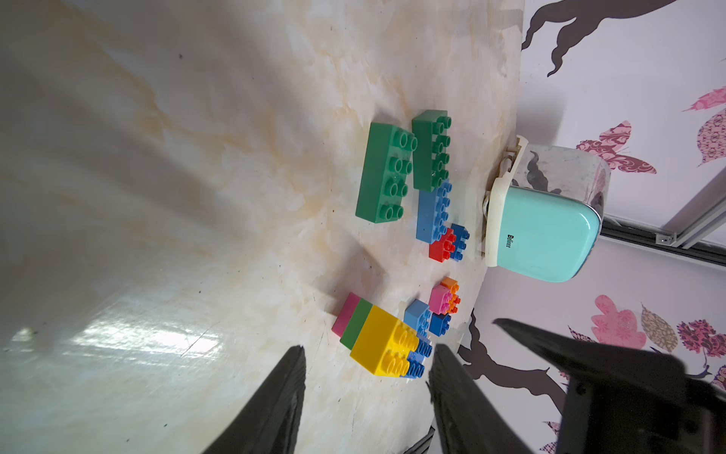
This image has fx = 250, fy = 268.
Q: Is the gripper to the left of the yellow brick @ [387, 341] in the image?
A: Yes.
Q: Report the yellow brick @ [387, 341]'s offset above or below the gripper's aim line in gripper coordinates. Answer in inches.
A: The gripper should go 1.5 inches down.
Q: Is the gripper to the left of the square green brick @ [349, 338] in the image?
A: No.
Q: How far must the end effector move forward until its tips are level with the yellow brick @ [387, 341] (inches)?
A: Still 1.5 inches.
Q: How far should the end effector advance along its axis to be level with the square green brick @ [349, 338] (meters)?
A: That'd be 0.049 meters.
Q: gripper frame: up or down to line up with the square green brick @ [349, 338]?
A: Move the gripper down.
